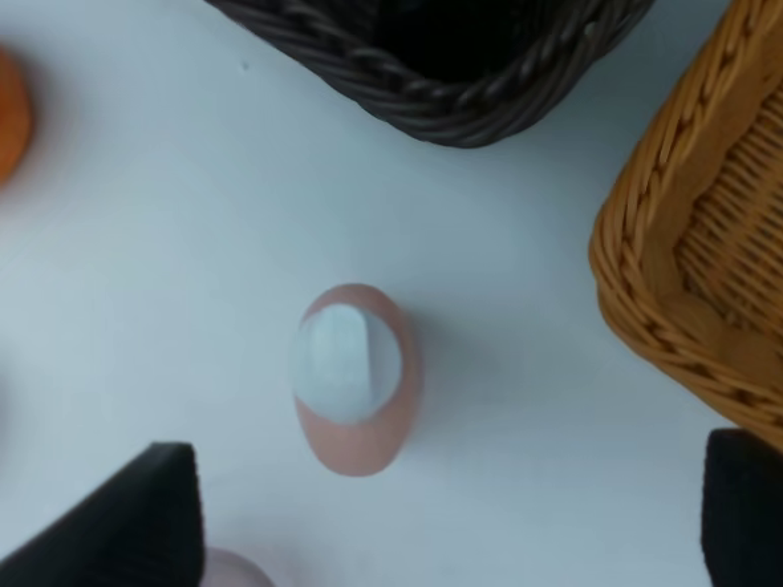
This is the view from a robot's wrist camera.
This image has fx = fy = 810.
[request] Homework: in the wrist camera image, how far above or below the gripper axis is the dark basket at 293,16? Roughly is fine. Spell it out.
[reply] up: five centimetres
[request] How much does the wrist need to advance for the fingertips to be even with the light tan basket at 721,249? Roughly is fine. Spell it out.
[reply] nineteen centimetres
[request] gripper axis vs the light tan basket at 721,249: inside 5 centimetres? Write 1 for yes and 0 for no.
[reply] 0
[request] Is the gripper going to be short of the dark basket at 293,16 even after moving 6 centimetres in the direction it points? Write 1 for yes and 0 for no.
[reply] 1
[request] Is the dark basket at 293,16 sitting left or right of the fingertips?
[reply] left
